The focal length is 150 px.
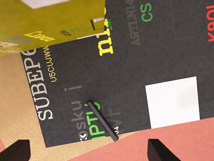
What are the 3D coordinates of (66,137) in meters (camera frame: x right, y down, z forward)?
(-0.040, 0.056, 0.149)

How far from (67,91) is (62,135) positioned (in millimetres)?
46

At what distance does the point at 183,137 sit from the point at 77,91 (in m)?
1.150

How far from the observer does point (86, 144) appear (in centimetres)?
15.2

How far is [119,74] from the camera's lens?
140 mm

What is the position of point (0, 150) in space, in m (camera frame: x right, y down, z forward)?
(-0.739, 0.483, 1.041)

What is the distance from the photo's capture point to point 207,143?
1.073 metres

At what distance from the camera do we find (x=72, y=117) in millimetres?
146

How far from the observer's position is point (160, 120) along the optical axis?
14.9 centimetres

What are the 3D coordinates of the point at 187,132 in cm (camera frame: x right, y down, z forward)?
(57.1, 37.0, 105.7)

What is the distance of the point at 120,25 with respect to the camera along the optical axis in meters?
0.134

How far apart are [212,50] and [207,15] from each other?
3.2cm

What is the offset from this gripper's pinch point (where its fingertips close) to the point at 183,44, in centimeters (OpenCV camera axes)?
(8.3, -8.1, 3.1)

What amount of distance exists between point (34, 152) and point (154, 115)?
12.6 cm

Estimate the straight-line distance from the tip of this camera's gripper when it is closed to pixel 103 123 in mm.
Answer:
37

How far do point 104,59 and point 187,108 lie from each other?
9.5 cm

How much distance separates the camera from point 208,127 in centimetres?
105.5

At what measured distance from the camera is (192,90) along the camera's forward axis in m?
0.145

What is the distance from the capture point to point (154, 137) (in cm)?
105.6

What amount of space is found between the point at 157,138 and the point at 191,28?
1065 mm
